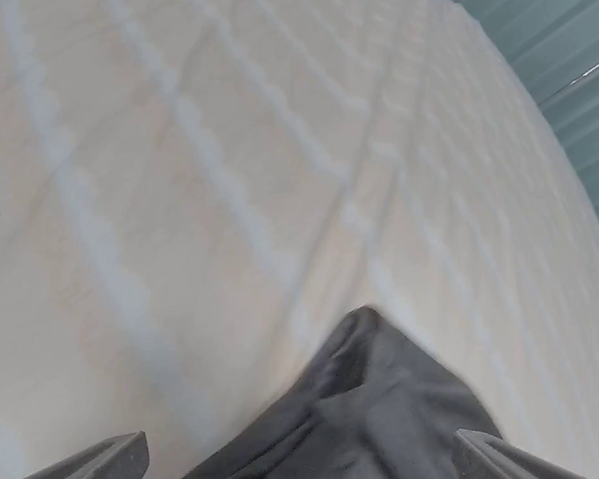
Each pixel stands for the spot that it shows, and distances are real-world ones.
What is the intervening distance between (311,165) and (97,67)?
0.153m

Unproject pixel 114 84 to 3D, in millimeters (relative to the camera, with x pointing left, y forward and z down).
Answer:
(109, 177, -95)

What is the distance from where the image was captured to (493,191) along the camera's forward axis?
394 millimetres

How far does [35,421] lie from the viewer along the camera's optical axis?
0.097 metres

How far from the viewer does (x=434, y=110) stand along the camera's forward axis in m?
0.394

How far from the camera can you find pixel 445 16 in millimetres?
725

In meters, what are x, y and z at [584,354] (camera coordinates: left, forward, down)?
(-0.457, 0.409, 0.171)

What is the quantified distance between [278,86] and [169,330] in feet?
0.666

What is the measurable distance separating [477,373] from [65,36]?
15.43 inches

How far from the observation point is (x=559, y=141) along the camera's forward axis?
3.917ft

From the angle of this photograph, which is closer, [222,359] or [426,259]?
[222,359]

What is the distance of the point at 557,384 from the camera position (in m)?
0.321

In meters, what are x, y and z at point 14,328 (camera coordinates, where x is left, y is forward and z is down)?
(0.117, 0.107, 0.033)

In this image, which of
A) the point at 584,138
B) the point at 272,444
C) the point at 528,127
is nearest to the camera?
the point at 272,444

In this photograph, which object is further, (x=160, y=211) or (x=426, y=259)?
(x=426, y=259)

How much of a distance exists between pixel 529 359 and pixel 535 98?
4.573 ft

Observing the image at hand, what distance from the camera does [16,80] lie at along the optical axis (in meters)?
0.145

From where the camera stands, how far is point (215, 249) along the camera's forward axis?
16.9 cm

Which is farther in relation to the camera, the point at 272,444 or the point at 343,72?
the point at 343,72

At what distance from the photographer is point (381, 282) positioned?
0.223 metres

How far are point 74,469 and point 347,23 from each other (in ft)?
1.558

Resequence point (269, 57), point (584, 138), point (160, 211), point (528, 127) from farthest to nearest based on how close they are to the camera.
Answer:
point (584, 138) → point (528, 127) → point (269, 57) → point (160, 211)
